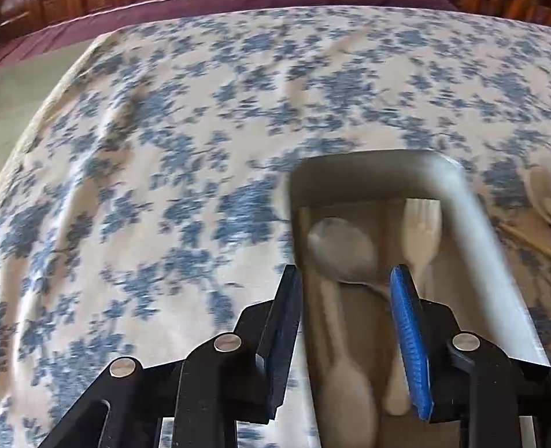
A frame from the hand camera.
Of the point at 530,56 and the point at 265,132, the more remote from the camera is the point at 530,56.
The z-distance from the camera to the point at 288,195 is 8.7 inches.
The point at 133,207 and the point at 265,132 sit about 5.7 inches from each other.
